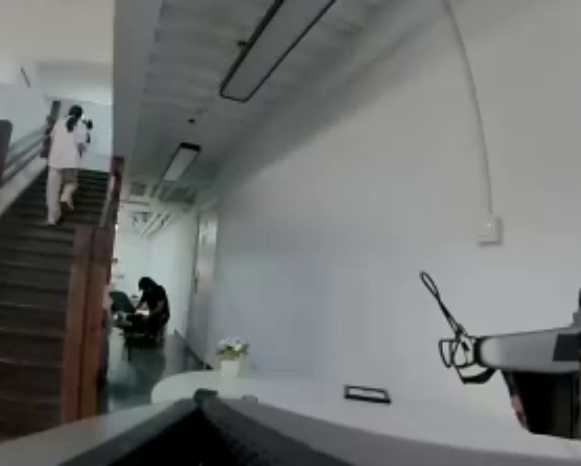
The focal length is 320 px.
How far back from the lens is point (261,378)? Reply in plain English.
Answer:
I'd estimate 112 cm.
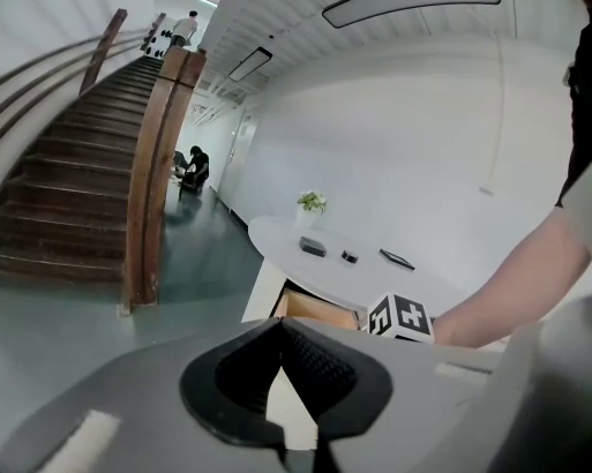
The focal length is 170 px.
How far back from the lens is point (366,136)? Reply in plain English.
Answer:
I'd estimate 126 cm.
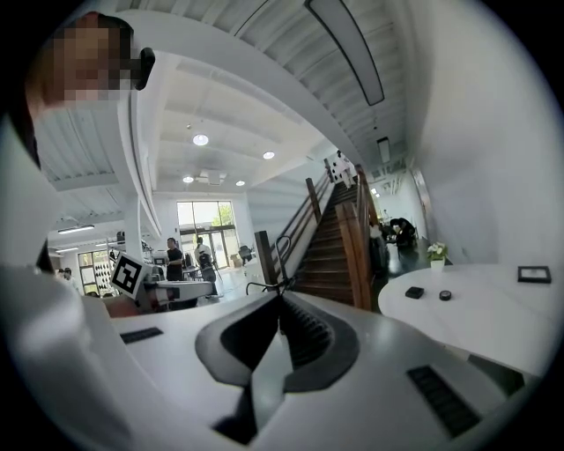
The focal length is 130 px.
How far back from the lens is point (378,223)? Reply in plain English.
Answer:
I'd estimate 250 cm.
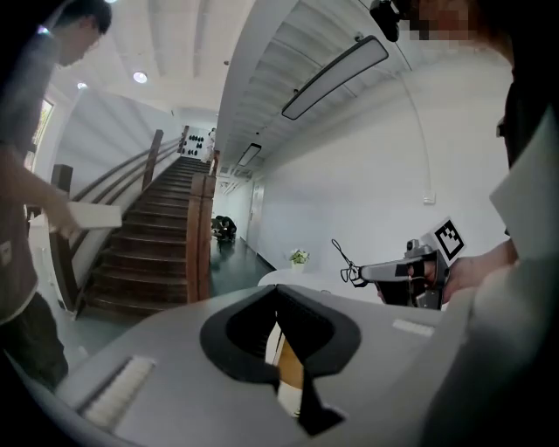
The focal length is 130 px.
How far back from the lens is point (362,295)? Reply in plain English.
Answer:
I'd estimate 54 cm.
